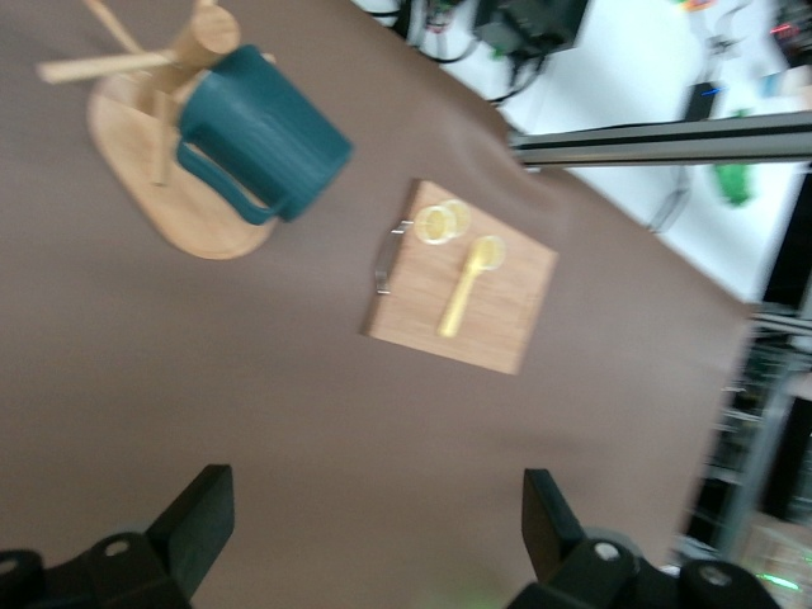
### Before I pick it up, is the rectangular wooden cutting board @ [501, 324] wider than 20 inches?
no

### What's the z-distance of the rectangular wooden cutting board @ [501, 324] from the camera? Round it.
34 inches

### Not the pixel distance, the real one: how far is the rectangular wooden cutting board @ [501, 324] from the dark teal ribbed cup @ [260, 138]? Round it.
24 inches

